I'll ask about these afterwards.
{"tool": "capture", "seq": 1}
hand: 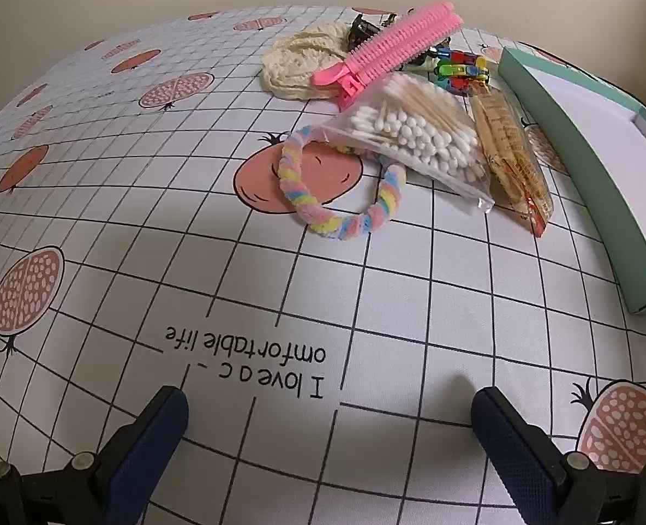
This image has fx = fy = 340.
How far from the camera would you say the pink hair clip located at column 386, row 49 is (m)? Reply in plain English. Depth: 0.177 metres.
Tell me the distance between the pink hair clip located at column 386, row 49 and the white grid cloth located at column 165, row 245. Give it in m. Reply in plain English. Roughly 0.172 metres.
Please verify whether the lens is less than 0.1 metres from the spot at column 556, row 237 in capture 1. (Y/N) N
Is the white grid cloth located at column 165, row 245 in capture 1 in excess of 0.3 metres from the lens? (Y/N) N
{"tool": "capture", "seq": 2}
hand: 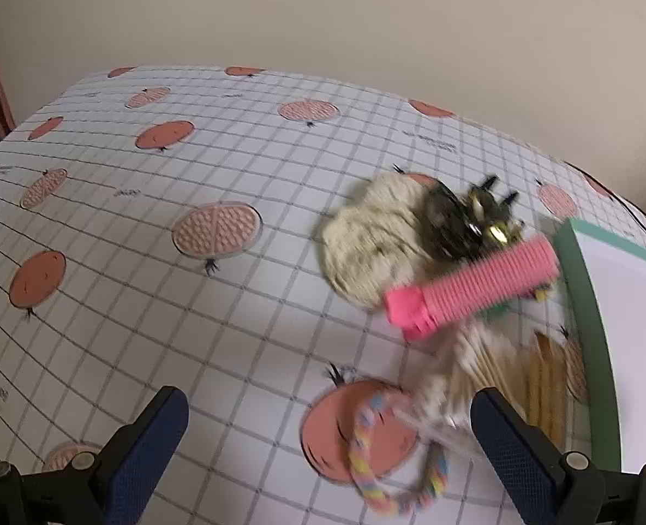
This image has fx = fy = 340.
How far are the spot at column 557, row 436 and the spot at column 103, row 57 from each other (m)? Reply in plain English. Estimated: 0.974 metres.
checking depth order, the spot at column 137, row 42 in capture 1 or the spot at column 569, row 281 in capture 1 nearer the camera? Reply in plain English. Going with the spot at column 569, row 281 in capture 1.
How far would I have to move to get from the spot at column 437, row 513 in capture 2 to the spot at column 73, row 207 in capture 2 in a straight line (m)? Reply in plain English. Around 0.394 metres, point to point.
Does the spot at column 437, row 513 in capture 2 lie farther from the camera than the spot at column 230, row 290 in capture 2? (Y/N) N
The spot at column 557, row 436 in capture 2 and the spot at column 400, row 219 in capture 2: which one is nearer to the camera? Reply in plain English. the spot at column 557, row 436 in capture 2
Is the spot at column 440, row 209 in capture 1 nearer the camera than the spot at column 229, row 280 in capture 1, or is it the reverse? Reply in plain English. The spot at column 229, row 280 in capture 1 is the nearer one.
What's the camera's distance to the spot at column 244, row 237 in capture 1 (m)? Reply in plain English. It's about 0.151 metres away.
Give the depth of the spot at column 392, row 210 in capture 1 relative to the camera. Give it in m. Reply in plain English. Roughly 0.155 metres.
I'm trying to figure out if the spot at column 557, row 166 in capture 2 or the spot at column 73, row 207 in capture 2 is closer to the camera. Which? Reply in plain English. Going with the spot at column 73, row 207 in capture 2.
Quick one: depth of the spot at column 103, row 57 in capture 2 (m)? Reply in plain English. Close to 0.552 metres.
